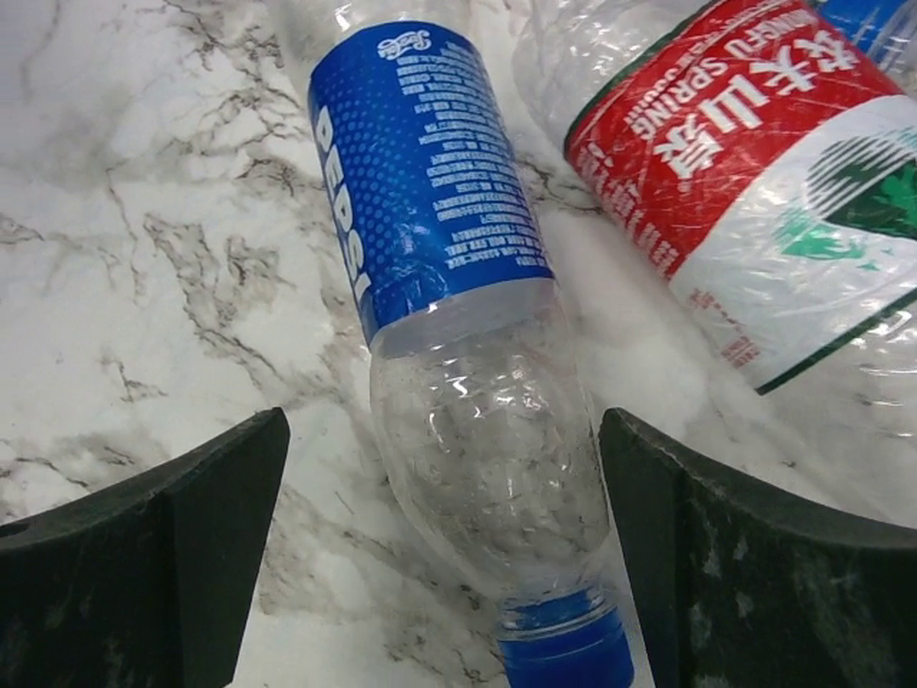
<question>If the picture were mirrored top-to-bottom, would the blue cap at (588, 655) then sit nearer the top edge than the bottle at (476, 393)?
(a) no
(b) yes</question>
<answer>b</answer>
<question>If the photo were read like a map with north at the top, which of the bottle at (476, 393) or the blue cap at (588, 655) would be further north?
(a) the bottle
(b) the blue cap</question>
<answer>a</answer>
